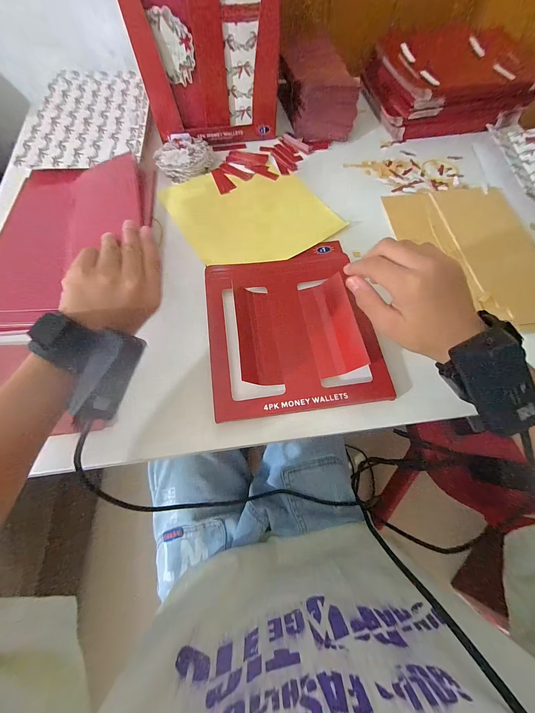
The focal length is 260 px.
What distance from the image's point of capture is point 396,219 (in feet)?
1.31

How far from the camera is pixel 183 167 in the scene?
16.30 inches

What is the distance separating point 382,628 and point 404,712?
0.07 m

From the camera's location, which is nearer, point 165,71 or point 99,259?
point 99,259

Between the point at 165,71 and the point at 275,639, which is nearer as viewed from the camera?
the point at 275,639

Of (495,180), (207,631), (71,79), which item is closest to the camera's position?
(207,631)

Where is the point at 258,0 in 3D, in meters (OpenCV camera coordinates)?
(-0.011, -0.447, 0.330)

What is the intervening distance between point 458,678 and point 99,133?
732 mm

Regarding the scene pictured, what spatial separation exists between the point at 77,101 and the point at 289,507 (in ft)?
2.49

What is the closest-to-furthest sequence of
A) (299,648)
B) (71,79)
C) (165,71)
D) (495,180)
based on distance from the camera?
(299,648), (165,71), (495,180), (71,79)

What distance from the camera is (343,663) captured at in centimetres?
16.5

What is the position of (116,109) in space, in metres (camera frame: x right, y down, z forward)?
(-0.263, -0.431, 0.459)

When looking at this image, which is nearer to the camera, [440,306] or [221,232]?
[440,306]

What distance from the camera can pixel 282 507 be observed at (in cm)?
35.8

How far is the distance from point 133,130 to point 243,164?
19.0 centimetres

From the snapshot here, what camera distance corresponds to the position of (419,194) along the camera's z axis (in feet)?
1.36

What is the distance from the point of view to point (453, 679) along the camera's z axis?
5.97 inches

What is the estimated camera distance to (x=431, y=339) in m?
0.21

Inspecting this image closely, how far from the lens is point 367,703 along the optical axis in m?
0.14

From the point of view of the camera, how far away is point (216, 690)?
172 mm

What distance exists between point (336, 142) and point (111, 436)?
0.58 m

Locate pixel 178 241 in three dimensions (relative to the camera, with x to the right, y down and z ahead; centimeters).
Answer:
(-12.6, -16.3, 37.1)

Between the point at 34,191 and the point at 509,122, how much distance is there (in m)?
0.85
